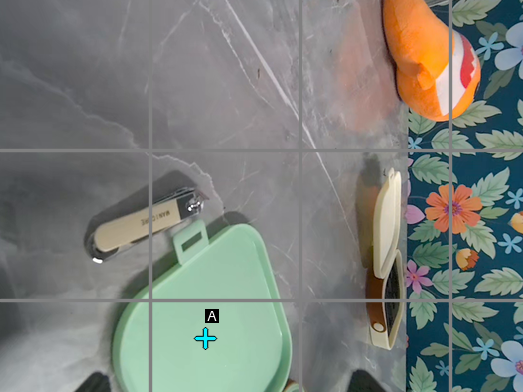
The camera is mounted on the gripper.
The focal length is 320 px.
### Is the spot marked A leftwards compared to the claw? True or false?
true

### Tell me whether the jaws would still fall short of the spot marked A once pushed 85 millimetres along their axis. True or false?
false

